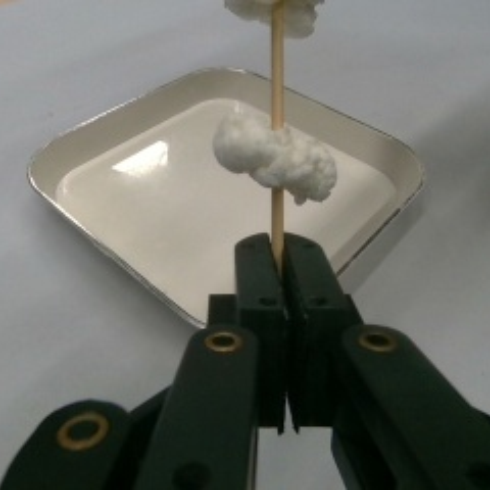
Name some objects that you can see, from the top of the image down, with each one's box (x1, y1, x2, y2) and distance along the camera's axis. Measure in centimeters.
- white metal tray: [29, 69, 423, 327]; 22.6 cm
- white cotton ball: [212, 114, 337, 204]; 12.1 cm

